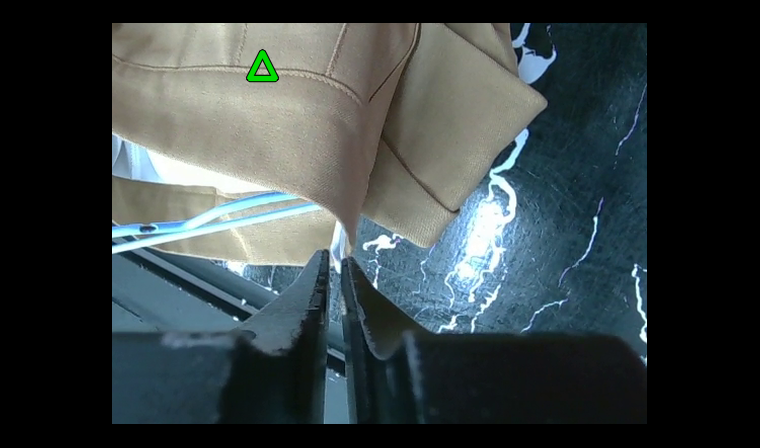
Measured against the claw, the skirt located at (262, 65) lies left.
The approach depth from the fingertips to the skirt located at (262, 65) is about five centimetres.
